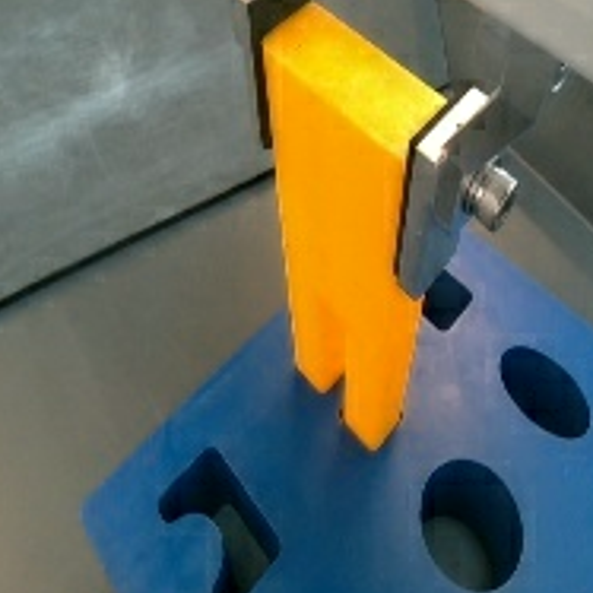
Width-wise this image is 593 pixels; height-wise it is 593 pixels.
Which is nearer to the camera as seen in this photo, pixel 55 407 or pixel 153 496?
pixel 153 496

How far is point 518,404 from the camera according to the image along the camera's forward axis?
27.2cm

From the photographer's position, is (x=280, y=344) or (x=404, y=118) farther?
(x=280, y=344)

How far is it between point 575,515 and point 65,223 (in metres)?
0.333

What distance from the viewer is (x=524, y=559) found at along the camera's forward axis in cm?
19.9

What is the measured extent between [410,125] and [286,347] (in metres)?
0.152

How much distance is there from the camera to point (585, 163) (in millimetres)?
350

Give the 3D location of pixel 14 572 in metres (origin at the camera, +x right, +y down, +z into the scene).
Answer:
(-0.143, 0.105, 0.259)

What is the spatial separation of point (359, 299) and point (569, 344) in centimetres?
14.8

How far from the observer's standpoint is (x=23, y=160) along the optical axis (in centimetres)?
34.3

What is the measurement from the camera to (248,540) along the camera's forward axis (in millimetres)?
255

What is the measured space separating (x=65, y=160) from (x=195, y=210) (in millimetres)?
92

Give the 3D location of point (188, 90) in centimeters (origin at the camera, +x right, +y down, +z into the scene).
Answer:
(-8.1, -11.7, 37.5)

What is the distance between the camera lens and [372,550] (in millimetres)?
205

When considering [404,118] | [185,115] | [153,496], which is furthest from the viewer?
[185,115]

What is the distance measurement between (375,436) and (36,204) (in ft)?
0.869

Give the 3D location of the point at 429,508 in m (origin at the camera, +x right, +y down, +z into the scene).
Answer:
(0.065, 0.078, 0.240)

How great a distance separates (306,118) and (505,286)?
7.02 inches

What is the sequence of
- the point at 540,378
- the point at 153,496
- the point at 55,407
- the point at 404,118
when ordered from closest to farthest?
the point at 404,118
the point at 153,496
the point at 540,378
the point at 55,407

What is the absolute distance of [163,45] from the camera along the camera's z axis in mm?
369

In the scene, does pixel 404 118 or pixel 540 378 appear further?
pixel 540 378

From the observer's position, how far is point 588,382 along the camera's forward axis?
23.7 centimetres

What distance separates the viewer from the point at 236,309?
333mm
